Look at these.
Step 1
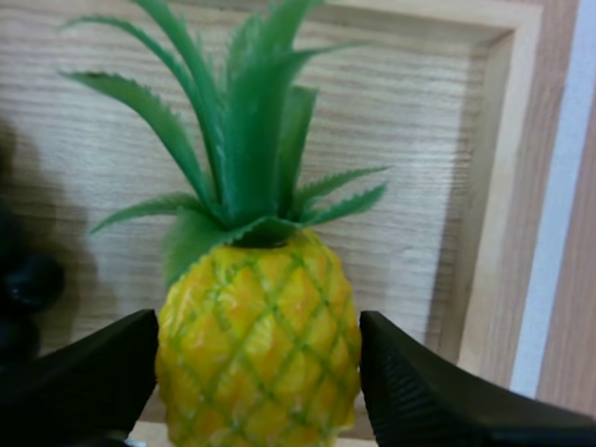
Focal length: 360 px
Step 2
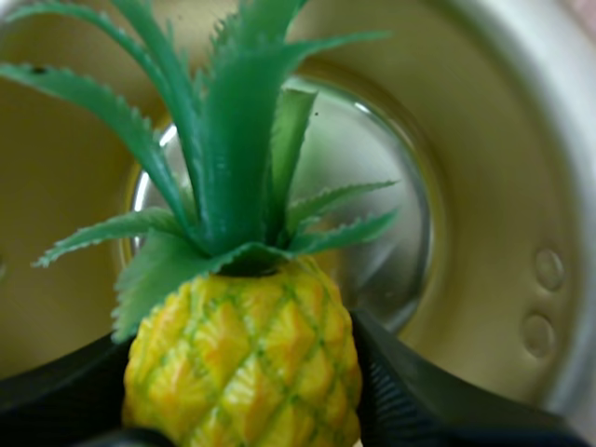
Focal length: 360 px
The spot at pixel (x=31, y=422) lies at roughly 6 cm from the camera.
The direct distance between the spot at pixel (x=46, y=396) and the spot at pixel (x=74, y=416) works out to 1 cm.
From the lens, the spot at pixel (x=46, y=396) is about 7 cm away.
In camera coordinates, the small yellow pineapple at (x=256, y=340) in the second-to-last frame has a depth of 8 cm.
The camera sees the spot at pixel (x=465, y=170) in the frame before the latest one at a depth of 13 cm.
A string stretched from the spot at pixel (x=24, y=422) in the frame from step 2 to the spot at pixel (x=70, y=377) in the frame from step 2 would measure 1 cm.
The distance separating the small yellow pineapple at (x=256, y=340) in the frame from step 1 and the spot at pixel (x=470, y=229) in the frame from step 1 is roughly 9 cm.
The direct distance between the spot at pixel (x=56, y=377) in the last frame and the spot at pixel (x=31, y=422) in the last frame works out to 1 cm.
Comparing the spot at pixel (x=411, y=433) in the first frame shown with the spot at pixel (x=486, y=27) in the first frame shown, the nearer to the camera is the spot at pixel (x=411, y=433) in the first frame shown.
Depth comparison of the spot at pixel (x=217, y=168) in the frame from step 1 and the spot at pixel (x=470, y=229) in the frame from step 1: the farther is the spot at pixel (x=470, y=229) in the frame from step 1.
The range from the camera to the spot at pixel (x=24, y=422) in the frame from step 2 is 6 cm.
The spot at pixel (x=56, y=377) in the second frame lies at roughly 7 cm from the camera.
